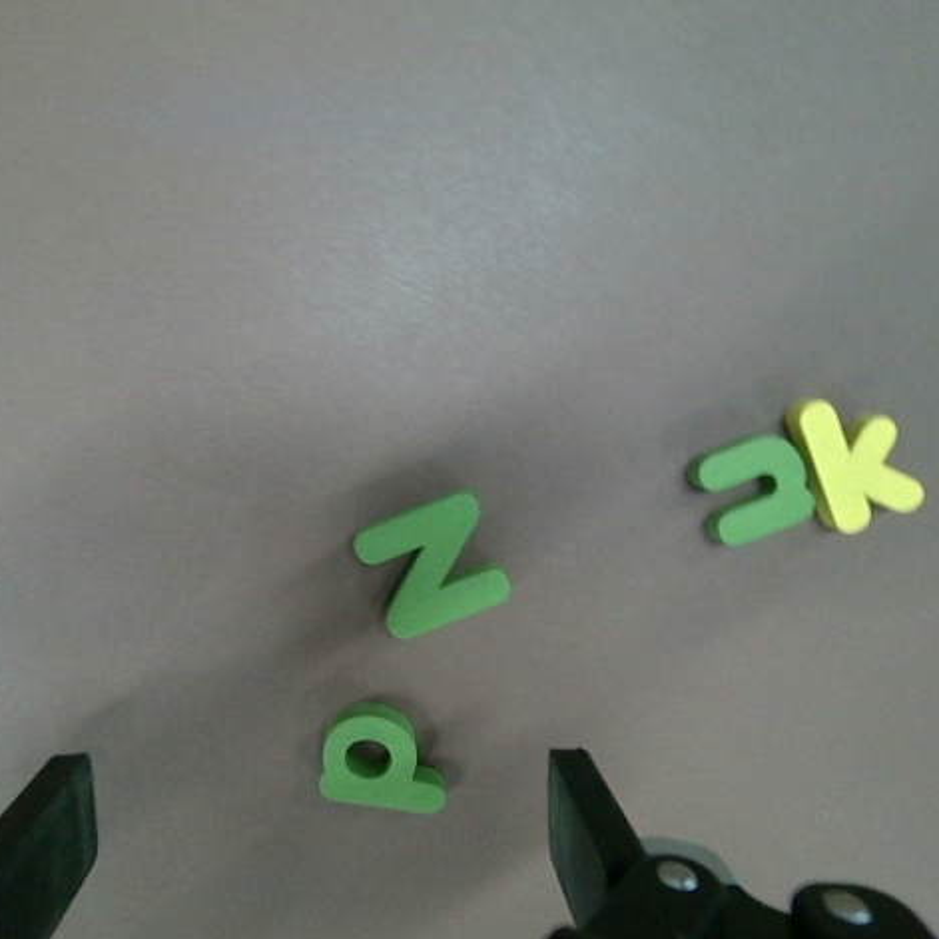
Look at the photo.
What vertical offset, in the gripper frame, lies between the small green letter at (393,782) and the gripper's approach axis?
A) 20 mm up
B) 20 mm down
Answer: B) 20 mm down
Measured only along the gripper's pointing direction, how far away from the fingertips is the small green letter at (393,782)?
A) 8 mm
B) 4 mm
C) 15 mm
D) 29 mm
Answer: D) 29 mm
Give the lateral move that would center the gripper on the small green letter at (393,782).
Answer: 16 mm to the right.
